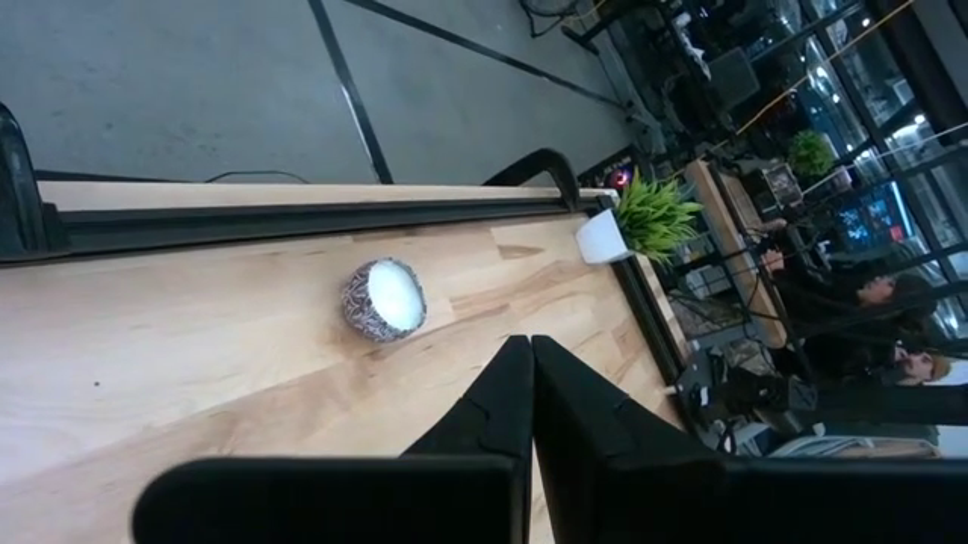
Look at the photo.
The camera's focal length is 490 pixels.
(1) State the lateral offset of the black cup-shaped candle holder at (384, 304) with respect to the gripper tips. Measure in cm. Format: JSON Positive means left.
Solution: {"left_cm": 8.5}
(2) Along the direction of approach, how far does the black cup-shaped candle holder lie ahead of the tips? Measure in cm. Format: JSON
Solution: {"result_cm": 23.2}
